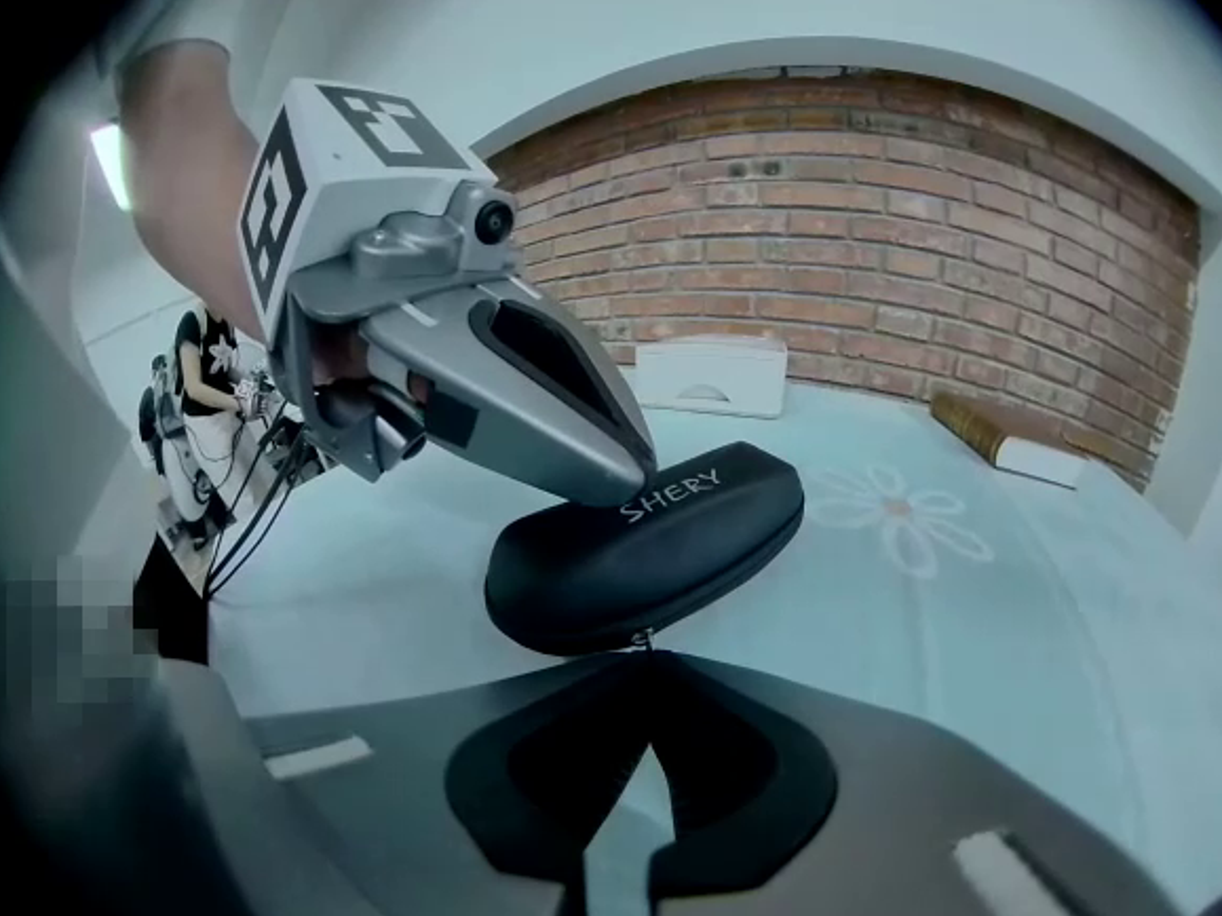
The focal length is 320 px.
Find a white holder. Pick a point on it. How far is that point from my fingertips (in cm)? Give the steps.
Where the fingertips would meet: pixel (639, 653), depth ≈ 10.7 cm
White holder: pixel (708, 372), depth ≈ 40.3 cm
Forward = object depth − fingertip depth = 40.3 − 10.7 = 29.6 cm
Right of the fingertips ≈ 7.2 cm
Down from the fingertips ≈ -22.7 cm
Distance = √(forward² + right² + down²) = √(29.6² + 7.2² + (-22.7)²) = 38.0 cm
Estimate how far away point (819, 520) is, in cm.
21.6
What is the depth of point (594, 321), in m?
0.792
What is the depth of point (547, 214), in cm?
67.7
